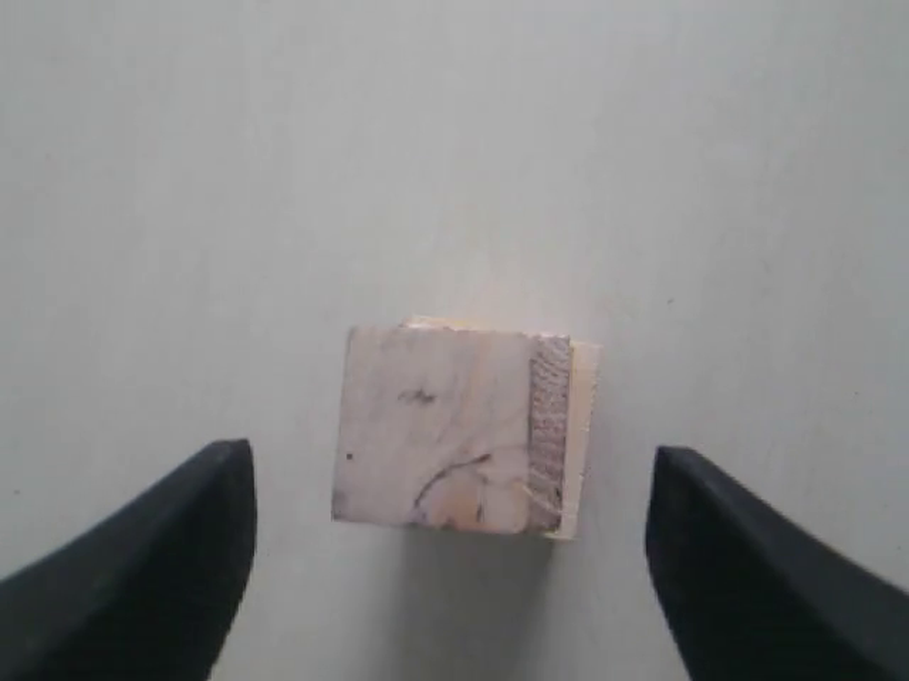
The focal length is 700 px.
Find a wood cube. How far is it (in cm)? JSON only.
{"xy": [465, 422], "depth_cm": 13.5}
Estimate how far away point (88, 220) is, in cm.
39.7
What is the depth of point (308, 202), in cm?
38.8
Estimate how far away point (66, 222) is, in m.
0.399
